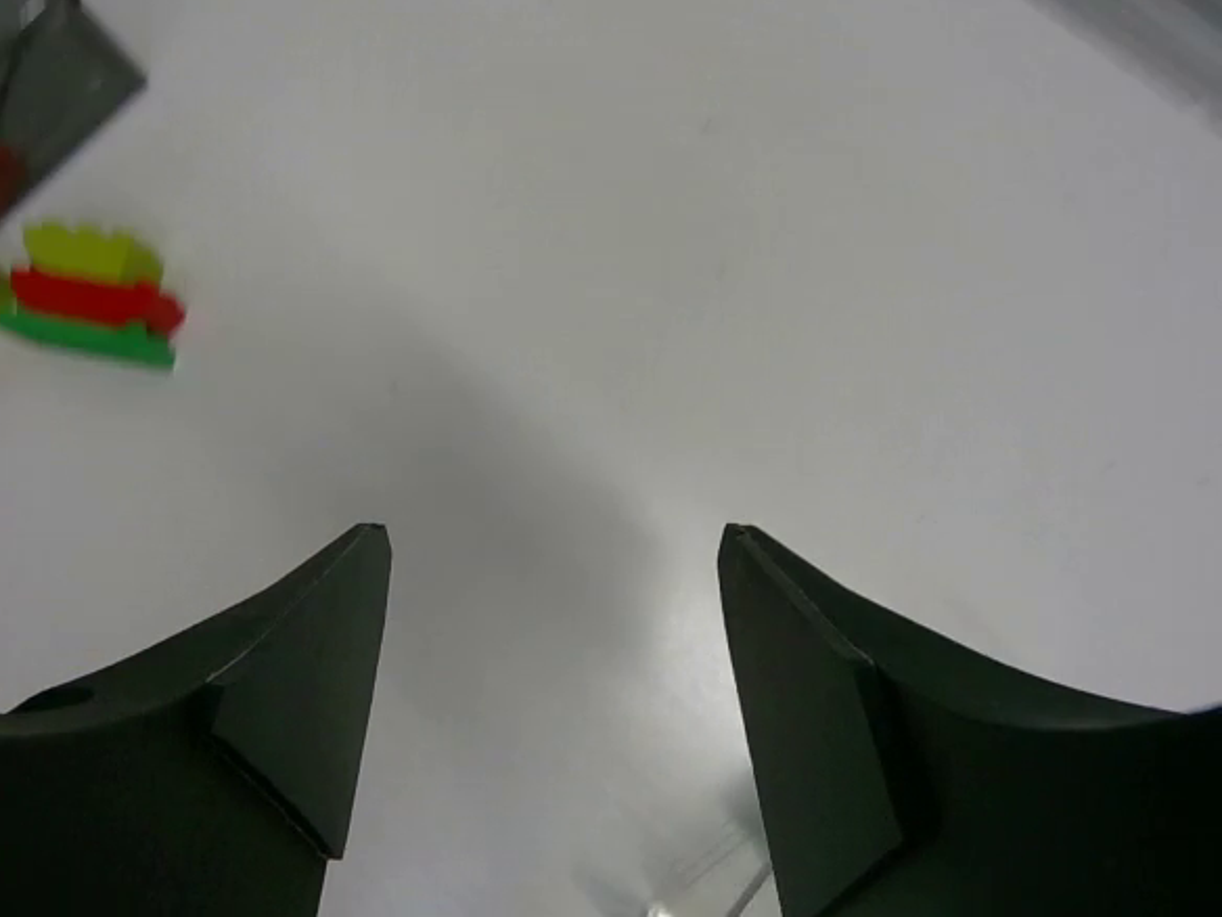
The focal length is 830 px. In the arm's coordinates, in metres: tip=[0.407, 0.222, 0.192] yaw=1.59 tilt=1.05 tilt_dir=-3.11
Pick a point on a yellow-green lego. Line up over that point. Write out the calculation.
Yellow-green lego: at (80, 252)
Going straight down, the gripper lands at: (571, 569)
Error right in the picture ≈ -0.206 m
Error up in the picture ≈ 0.133 m
Picture right, in the arm's axes = (cos(yaw), sin(yaw)) = (cos(1.59), sin(1.59)) = (-0.019, 1.000)
Picture up, in the arm's axes = (-sin(yaw), cos(yaw)) = (-1.000, -0.019)
Move = error right × picture right + error up × picture up = -0.206 × (-0.019, 1.000) + 0.133 × (-1.000, -0.019) = (-0.129, -0.209) m
Target = tip + move = (0.407, 0.222) + (-0.129, -0.209) = (0.278, 0.013) m
Distance to move = √((-0.129)² + (-0.209)²) = 0.246 m
Lined up to begin with (within 0.02 m)? 0.246 ≥ 0.02, so no
